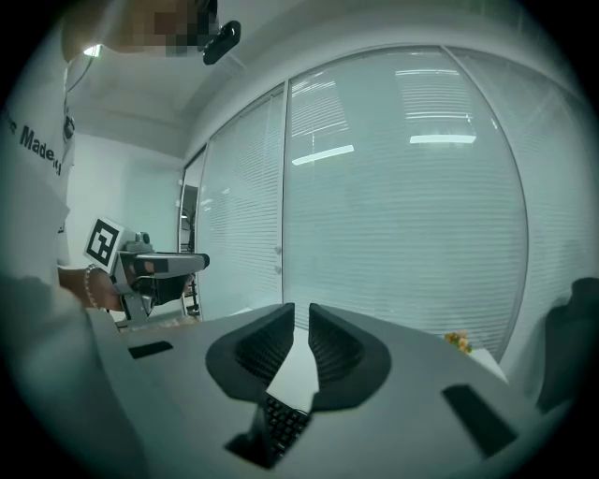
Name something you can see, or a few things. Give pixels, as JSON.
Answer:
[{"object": "keyboard", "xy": [280, 422]}]

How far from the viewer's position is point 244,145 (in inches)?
36.47

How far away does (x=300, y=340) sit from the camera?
510 mm

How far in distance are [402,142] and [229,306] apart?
1.410m

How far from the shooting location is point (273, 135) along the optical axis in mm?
777

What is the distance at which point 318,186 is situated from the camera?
0.611m

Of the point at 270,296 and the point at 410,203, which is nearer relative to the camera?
the point at 410,203

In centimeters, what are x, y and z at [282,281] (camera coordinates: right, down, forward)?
(-9.0, 22.6, 70.0)

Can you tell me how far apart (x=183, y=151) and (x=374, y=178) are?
9.360 ft

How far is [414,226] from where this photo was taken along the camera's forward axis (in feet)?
1.371

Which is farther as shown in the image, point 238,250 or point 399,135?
point 238,250

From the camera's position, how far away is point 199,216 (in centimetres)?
127.1

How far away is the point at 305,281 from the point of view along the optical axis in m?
0.634

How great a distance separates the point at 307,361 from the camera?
0.391 metres

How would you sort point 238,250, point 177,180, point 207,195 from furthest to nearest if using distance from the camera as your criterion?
point 177,180, point 207,195, point 238,250

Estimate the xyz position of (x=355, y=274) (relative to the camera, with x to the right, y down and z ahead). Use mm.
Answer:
(216, 147, 521)

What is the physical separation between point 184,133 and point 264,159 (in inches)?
93.62

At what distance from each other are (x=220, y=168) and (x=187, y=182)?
1.296 metres
